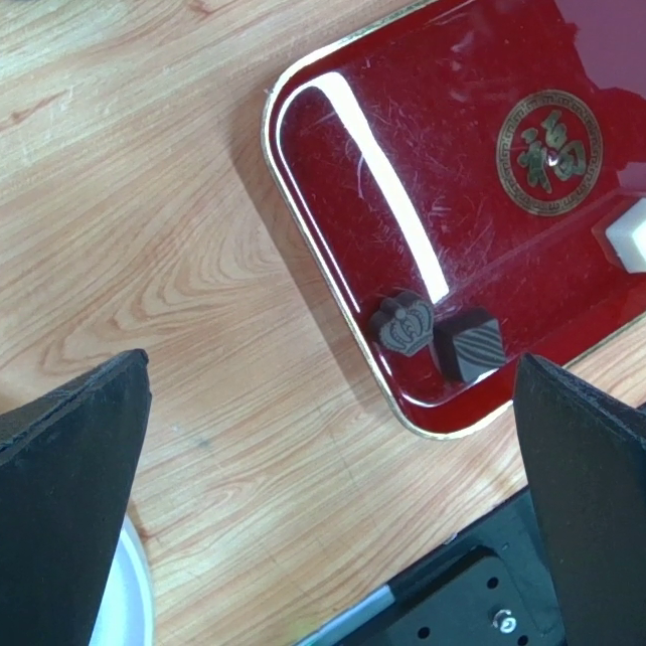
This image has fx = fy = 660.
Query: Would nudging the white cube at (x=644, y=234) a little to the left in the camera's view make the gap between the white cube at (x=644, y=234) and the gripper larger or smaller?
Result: smaller
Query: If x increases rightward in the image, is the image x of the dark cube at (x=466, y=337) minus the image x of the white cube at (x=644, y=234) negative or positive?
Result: negative
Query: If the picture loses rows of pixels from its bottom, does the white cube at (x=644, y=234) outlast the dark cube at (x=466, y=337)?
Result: yes
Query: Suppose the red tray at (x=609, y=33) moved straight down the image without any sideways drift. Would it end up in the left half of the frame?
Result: no
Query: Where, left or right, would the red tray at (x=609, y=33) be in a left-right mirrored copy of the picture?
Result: left
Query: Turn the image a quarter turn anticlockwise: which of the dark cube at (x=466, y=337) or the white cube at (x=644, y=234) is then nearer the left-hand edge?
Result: the white cube
